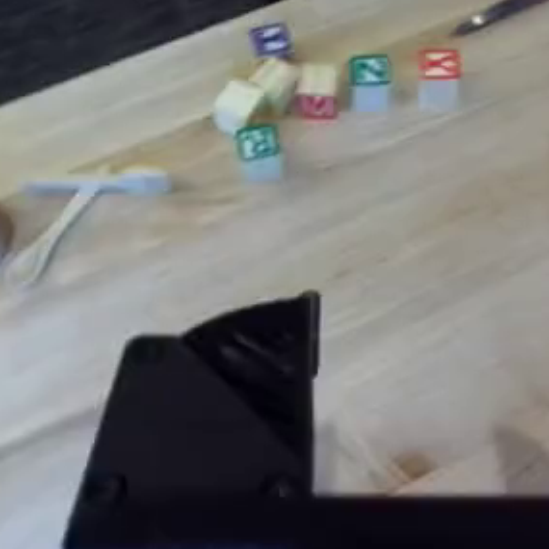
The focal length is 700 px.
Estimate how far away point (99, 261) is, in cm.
51.1
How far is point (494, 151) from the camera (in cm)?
52.8
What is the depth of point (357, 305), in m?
0.483
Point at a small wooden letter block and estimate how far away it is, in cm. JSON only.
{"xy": [370, 70], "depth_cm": 53.2}
